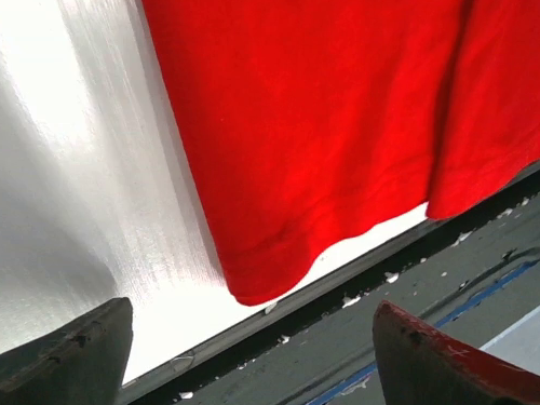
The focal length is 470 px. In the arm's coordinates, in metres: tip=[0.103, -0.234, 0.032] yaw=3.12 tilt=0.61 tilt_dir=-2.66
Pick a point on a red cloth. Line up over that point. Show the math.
Red cloth: pixel (372, 98)
Spot straight below the gripper: (218, 274)
Gap right in the picture ≈ 0.060 m
Gap up in the picture ≈ 0.054 m
Picture right, in the arm's axes = (cos(yaw), sin(yaw)) = (cos(3.12), sin(3.12)) = (-1.000, 0.022)
Picture up, in the arm's axes = (-sin(yaw), cos(yaw)) = (-0.022, -1.000)
Move = gap right · picture right + gap up · picture up = 0.060 · (-1.000, 0.022) + 0.054 · (-0.022, -1.000) = (-0.061, -0.053) m
Goal = tip + move = (0.103, -0.234) + (-0.061, -0.053) = (0.042, -0.287) m
Distance to move = √((-0.061)² + (-0.053)²) = 0.081 m
Lined up already (within 0.02 m)? 0.081 ≥ 0.02, so no
